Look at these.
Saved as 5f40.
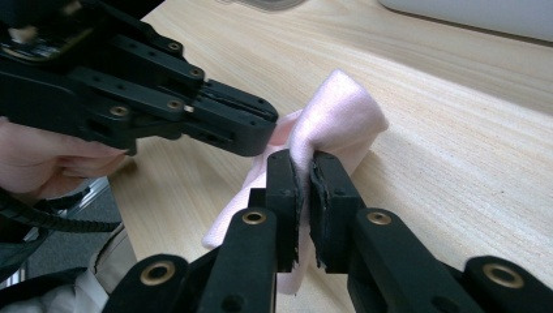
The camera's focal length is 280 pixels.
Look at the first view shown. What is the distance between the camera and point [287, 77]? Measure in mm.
218 millimetres
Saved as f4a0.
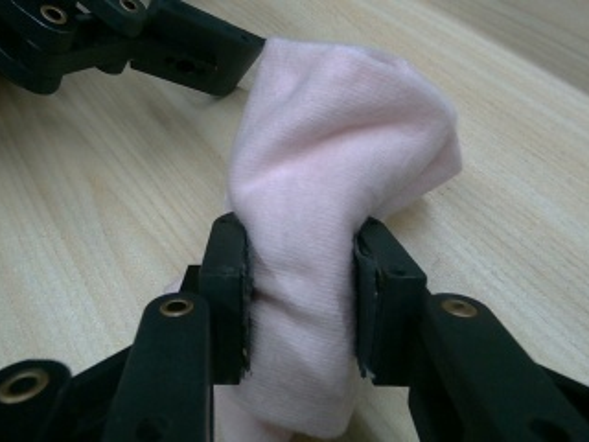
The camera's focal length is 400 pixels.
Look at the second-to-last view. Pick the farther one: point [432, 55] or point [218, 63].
Point [218, 63]
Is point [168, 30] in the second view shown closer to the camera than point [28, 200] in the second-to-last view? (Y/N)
Y
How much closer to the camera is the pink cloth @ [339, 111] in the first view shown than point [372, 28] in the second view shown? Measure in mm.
53 millimetres
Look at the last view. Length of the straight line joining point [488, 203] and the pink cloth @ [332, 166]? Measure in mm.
64 millimetres
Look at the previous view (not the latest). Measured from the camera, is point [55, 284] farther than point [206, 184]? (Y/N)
Y
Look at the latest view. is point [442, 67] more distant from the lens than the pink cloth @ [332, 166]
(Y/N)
Y
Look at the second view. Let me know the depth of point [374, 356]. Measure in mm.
74 millimetres
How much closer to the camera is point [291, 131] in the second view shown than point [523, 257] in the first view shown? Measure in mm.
29 millimetres
